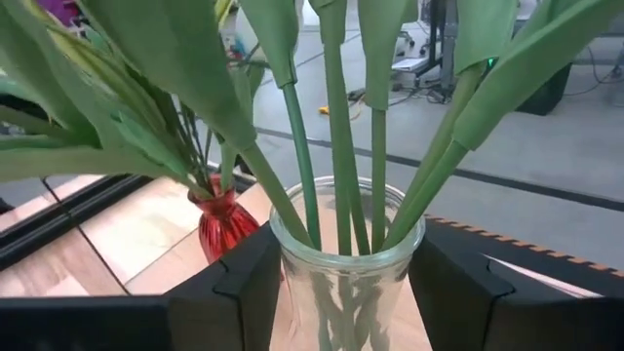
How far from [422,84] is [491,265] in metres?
3.232

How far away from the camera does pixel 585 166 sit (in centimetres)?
172.5

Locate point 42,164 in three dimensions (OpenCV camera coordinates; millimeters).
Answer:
(-99, -5, 115)

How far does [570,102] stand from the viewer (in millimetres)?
2310

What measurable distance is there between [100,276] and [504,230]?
1584 mm

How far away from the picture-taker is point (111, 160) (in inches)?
5.59

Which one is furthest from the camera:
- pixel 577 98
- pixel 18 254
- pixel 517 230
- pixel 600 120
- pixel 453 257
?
pixel 577 98

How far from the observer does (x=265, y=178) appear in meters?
0.087

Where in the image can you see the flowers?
[331,127]

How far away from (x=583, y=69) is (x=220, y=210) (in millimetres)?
3343

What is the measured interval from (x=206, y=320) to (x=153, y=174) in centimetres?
14.9

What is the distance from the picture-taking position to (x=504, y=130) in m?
2.147

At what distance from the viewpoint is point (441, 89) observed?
2.804 m

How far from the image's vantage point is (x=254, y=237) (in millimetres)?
90

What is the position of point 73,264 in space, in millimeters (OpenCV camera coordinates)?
(-322, 118, 422)

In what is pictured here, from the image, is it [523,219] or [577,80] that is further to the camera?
[577,80]

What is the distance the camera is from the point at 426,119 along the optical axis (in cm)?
247.7

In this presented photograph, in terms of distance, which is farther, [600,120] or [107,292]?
[600,120]

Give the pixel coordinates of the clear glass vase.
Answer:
[347, 268]

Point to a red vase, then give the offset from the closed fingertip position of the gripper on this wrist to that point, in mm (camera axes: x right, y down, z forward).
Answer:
(223, 223), offset (-80, 18, 138)
